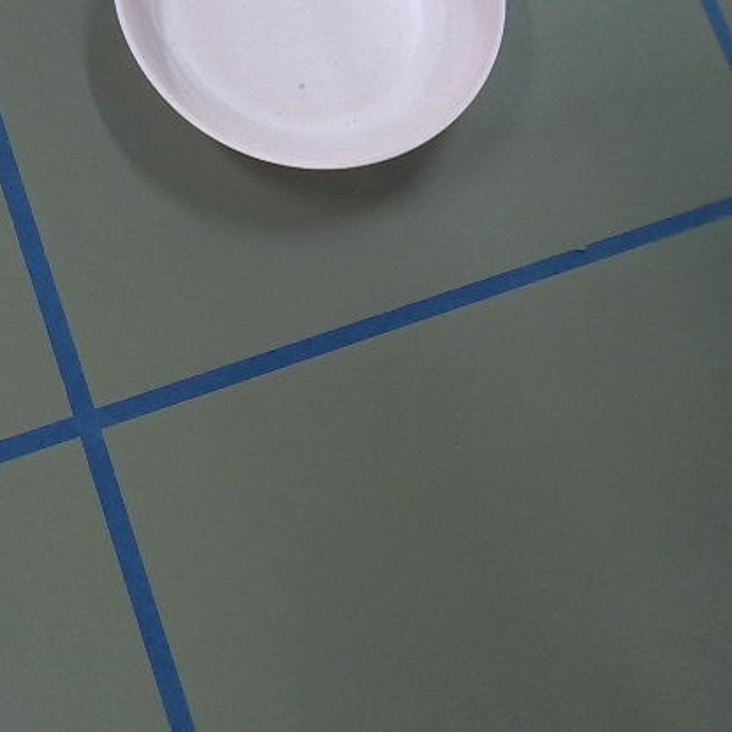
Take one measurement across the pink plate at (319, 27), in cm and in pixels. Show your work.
Actual span ≈ 19.2 cm
Opposite edges: (124, 28), (502, 28)
Apparent span = 502 − 124 = 378 px
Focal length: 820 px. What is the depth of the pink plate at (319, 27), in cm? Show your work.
Distance = focal length × actual span ÷ apparent span = 820 × 19.2 ÷ 378 = 41.7 cm
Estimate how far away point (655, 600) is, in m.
0.411
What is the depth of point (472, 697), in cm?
39.0
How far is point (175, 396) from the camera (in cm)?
39.4
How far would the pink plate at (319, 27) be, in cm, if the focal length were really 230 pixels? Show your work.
Distance = focal length × actual span ÷ apparent span = 230 × 19.2 ÷ 378 = 11.7 cm
